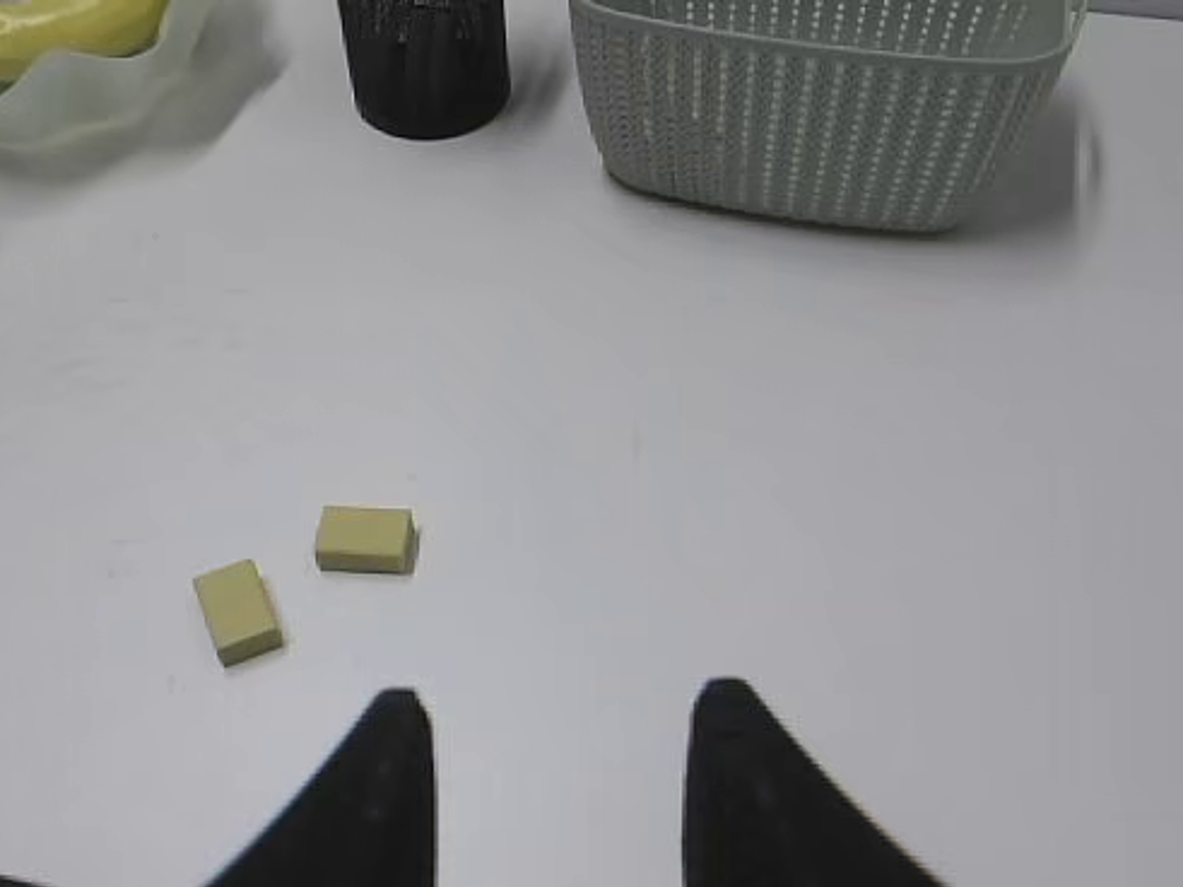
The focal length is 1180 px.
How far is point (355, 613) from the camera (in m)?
0.395
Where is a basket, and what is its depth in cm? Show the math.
Position in the image: (868, 114)
Edge pixels: (589, 115), (1032, 115)
Size in the image = 1032 - 589 = 443 px
Actual size ≈ 17.5 cm
Distance = focal length × actual size / size in the image = 1180 × 17.5 / 443 = 46.6 cm
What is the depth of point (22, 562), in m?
0.411
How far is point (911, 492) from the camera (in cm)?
41.8
